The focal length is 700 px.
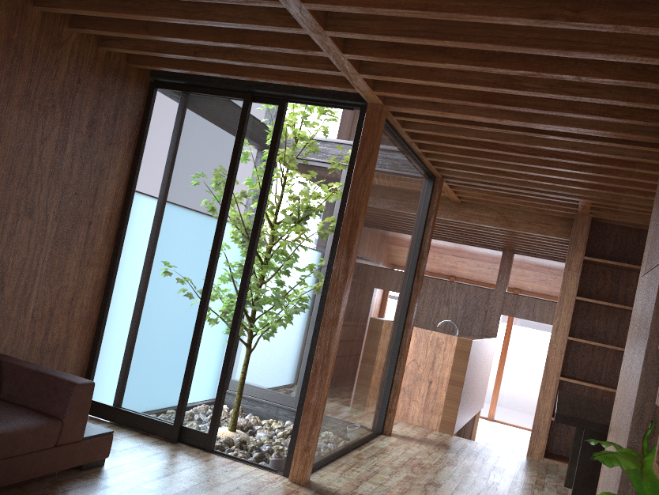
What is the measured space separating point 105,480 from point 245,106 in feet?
7.80

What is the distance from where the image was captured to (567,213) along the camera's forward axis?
6806 mm

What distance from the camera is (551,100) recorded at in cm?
363

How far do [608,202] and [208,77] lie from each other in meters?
3.34

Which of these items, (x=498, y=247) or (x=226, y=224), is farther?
(x=498, y=247)

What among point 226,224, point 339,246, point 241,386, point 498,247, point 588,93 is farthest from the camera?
point 498,247

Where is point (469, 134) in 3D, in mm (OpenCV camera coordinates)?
(901, -728, 4518)

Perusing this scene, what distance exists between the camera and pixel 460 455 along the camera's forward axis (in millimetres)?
5870

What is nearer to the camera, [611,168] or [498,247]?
[611,168]

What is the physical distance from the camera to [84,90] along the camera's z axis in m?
4.18

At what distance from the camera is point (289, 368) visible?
643 centimetres

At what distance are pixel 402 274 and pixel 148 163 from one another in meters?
2.26

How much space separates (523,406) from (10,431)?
9290mm

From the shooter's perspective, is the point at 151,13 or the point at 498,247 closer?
the point at 151,13

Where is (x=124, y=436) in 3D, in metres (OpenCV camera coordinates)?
(-1.27, 1.17, 4.32)

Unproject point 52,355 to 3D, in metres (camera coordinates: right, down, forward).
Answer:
(-1.71, 0.67, 4.32)

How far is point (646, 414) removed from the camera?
2777 millimetres

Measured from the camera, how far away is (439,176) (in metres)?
6.12

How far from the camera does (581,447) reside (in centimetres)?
420

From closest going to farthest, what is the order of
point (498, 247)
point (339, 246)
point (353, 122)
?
point (339, 246)
point (353, 122)
point (498, 247)

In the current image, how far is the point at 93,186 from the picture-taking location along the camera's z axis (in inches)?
173

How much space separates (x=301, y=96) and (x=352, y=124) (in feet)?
7.04

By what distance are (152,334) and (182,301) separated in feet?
1.00
